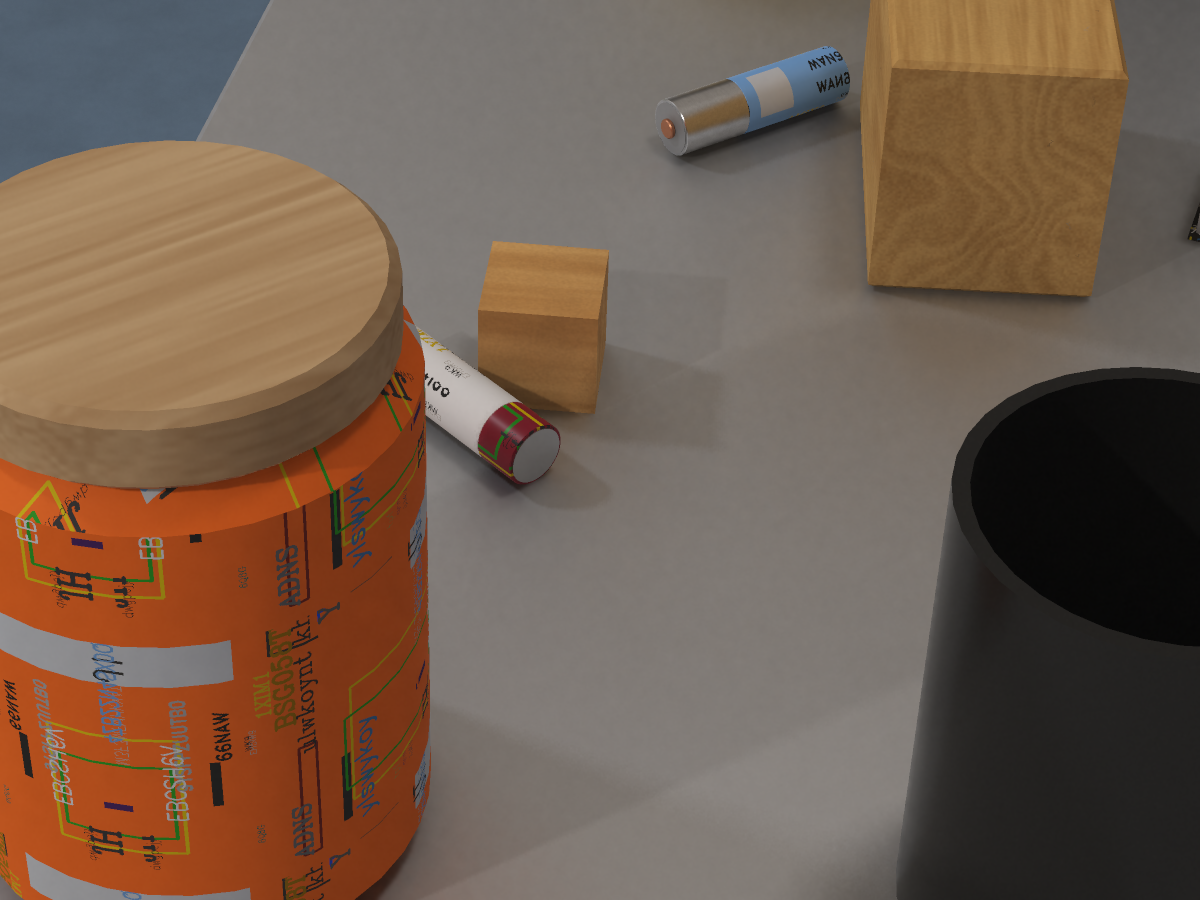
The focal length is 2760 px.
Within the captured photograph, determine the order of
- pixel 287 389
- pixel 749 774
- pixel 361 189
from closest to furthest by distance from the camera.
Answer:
pixel 287 389 < pixel 749 774 < pixel 361 189

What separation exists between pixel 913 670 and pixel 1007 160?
0.133m

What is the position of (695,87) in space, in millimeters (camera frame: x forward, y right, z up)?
(704, 24, 92)

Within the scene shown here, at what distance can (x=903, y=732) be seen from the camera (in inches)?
20.78

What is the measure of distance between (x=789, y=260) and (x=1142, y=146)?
0.344 feet

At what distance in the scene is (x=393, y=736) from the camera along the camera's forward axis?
1.547 feet

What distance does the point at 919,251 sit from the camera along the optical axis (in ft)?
2.071

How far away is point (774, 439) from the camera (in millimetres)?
595

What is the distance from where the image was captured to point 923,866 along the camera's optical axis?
1.560 feet

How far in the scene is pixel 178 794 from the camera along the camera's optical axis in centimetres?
44.9

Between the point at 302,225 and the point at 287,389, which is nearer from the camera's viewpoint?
the point at 287,389

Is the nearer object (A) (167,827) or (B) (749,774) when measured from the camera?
(A) (167,827)

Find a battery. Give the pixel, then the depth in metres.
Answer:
[486,416], 0.578 metres

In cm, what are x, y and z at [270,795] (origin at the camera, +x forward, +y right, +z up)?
(45.5, -5.4, -5.7)

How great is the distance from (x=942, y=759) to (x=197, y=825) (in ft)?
0.405

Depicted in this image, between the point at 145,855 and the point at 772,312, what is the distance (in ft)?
0.752

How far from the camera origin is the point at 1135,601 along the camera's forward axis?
0.495 m

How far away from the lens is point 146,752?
443mm
